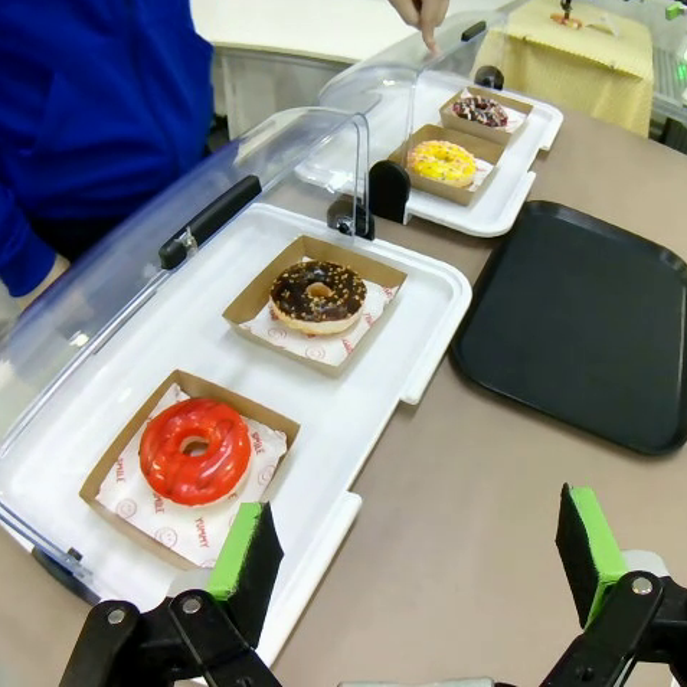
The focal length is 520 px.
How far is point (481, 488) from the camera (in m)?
0.422
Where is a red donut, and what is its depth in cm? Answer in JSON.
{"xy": [190, 478], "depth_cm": 37.0}
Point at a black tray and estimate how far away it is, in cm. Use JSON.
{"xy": [576, 330], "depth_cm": 54.5}
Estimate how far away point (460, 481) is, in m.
0.426
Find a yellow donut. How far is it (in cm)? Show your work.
Location: (437, 160)
Endpoints: (411, 151), (474, 172)
Apparent size = √((474 - 411)² + (172 - 151)²) = 66 px
Physical size ≈ 9.2 cm
Depth = focal length · physical size / apparent size = 520 · 9.2 / 66 = 72.5 cm
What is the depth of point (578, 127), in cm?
88.0
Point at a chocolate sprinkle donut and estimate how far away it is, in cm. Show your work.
Location: (314, 291)
Endpoints: (271, 291), (365, 291)
Apparent size = 365 - 271 = 94 px
Physical size ≈ 9.4 cm
Depth = focal length · physical size / apparent size = 520 · 9.4 / 94 = 52.0 cm
